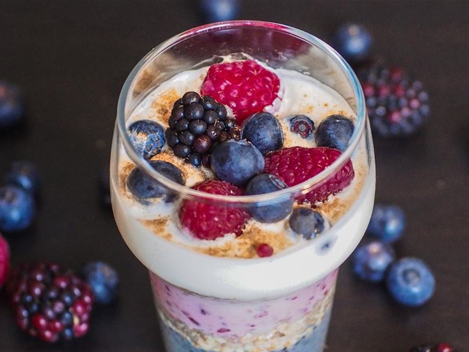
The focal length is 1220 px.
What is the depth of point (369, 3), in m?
0.499
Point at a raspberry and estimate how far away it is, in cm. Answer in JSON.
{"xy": [309, 168], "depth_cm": 31.3}
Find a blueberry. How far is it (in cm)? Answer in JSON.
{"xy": [151, 185], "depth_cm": 31.3}
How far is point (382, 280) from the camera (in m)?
0.413
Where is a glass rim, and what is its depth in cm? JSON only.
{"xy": [248, 198], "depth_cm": 30.1}
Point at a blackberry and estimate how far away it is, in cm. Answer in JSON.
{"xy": [50, 301], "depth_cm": 39.4}
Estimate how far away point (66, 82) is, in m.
0.478
